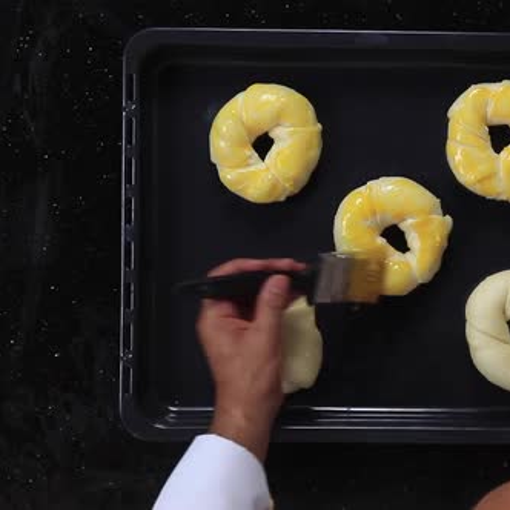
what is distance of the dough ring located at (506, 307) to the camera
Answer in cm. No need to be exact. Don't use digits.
One hundred seventeen centimetres
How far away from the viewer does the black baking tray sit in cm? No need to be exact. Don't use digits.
One hundred twenty centimetres
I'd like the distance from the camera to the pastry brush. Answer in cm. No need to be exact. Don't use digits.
One hundred thirteen centimetres
